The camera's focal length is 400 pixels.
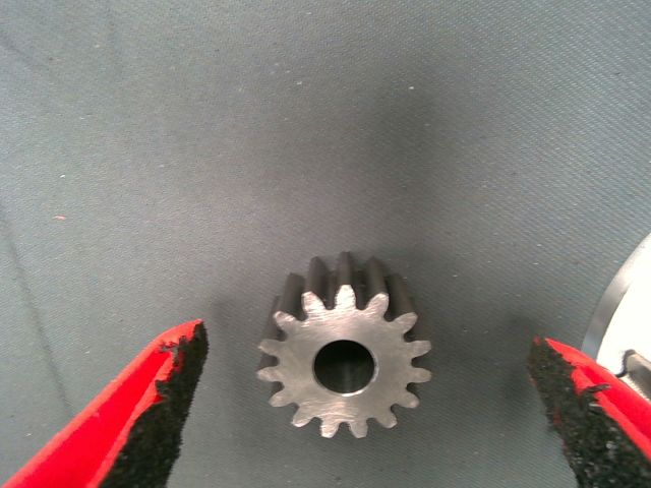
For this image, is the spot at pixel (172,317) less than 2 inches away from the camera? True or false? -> False
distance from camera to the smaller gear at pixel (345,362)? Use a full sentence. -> Looking through the camera, the smaller gear at pixel (345,362) is about 4.1 inches away.
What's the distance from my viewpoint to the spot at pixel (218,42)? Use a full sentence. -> From the lens, the spot at pixel (218,42) is about 3.8 inches away.
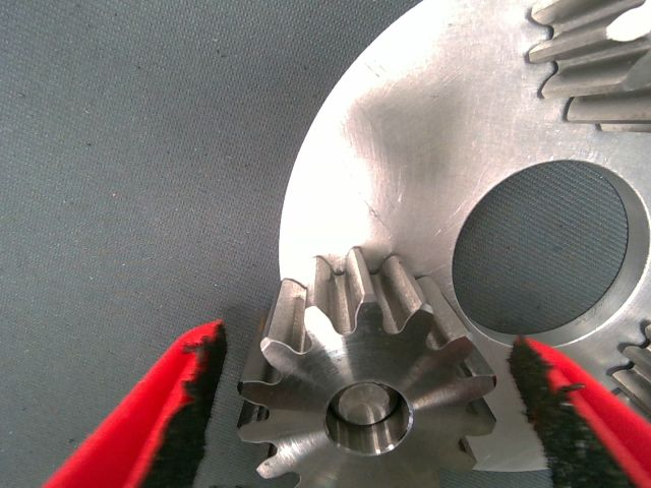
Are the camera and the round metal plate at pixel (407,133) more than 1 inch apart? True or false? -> True
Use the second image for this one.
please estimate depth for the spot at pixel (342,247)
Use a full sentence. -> The spot at pixel (342,247) lies at roughly 3.9 inches from the camera.
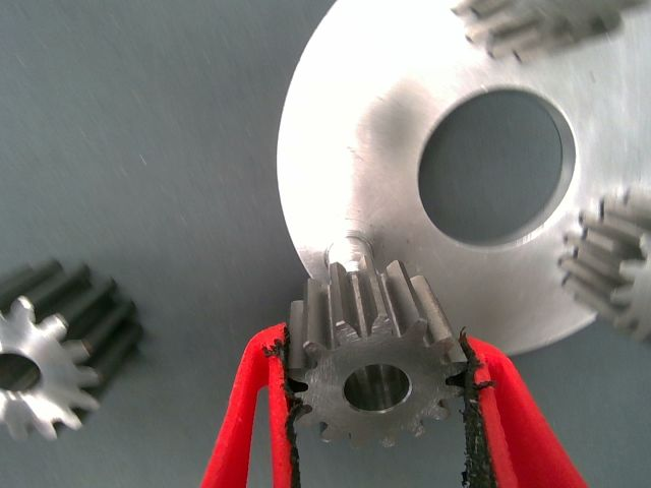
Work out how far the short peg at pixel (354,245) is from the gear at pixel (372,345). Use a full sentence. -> A string stretched from the short peg at pixel (354,245) to the gear at pixel (372,345) would measure 2.0 inches.
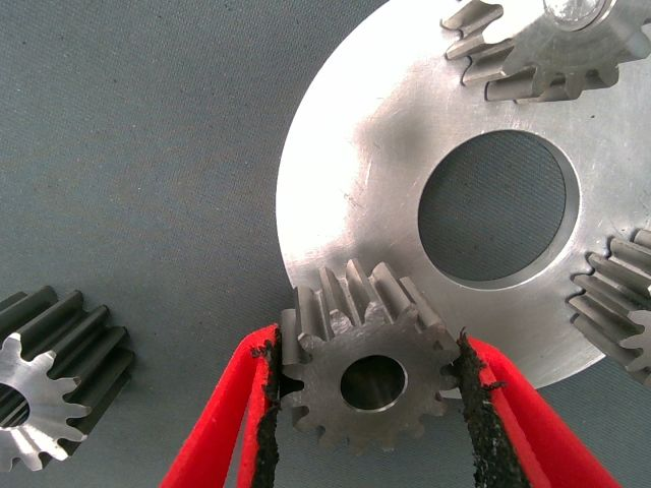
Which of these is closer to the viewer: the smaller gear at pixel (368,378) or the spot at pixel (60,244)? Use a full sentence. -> Looking at the smaller gear at pixel (368,378) and the spot at pixel (60,244), the camera sits closer to the smaller gear at pixel (368,378).
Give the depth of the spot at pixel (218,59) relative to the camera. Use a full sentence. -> The spot at pixel (218,59) appears at a camera distance of 4.5 inches.
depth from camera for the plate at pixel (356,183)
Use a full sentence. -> The camera depth at the plate at pixel (356,183) is 4.8 inches.
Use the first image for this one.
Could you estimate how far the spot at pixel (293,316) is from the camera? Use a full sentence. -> From where the picture was taken, the spot at pixel (293,316) is about 3.6 inches away.
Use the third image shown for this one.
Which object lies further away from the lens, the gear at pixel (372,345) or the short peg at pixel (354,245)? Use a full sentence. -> Looking at the gear at pixel (372,345) and the short peg at pixel (354,245), the one further back is the short peg.
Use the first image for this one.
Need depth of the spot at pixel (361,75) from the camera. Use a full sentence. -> From the lens, the spot at pixel (361,75) is about 3.9 inches away.
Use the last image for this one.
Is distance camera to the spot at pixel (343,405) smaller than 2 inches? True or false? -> False
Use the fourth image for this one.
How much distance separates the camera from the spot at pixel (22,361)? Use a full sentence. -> Relative to the camera, the spot at pixel (22,361) sits at a depth of 4.3 inches.
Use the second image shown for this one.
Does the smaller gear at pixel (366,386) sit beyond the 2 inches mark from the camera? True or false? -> True
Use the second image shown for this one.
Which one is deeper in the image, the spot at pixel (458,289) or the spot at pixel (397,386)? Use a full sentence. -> Of the spot at pixel (397,386) and the spot at pixel (458,289), the more distant from the viewpoint is the spot at pixel (458,289).
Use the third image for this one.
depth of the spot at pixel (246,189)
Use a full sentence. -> The spot at pixel (246,189) is at a depth of 5.2 inches.
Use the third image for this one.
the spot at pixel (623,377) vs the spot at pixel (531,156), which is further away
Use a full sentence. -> Measured from the camera, the farther of the spot at pixel (623,377) and the spot at pixel (531,156) is the spot at pixel (623,377).
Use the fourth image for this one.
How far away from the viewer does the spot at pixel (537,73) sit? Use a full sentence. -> The distance between the camera and the spot at pixel (537,73) comes out to 3.5 inches.
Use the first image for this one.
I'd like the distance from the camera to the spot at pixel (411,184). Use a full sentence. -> Looking through the camera, the spot at pixel (411,184) is about 4.2 inches away.
